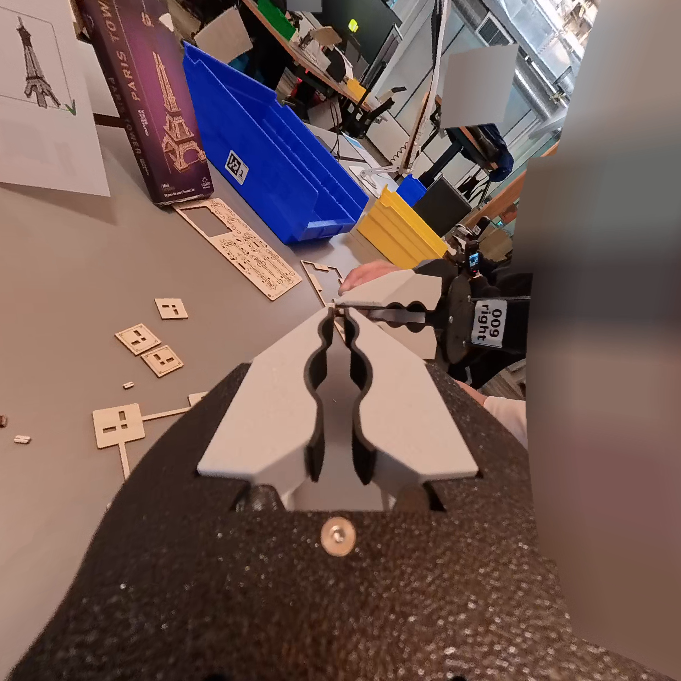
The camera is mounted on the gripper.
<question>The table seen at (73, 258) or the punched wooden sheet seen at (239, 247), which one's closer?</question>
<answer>Out of the punched wooden sheet seen at (239, 247) and the table seen at (73, 258), closest to the camera is the table.</answer>
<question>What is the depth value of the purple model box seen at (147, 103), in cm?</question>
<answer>In this image, the depth of the purple model box seen at (147, 103) is roughly 29.2 cm.</answer>
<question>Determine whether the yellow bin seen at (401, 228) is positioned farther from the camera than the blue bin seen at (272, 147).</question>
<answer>yes</answer>
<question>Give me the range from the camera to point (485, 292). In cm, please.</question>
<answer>Point (485, 292) is at a depth of 106.6 cm.</answer>
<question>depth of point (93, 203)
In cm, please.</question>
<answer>The camera is separated from point (93, 203) by 27.9 cm.</answer>
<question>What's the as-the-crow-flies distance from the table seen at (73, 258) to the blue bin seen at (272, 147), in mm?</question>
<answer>The segment joining the table seen at (73, 258) and the blue bin seen at (272, 147) has a length of 284 mm.</answer>
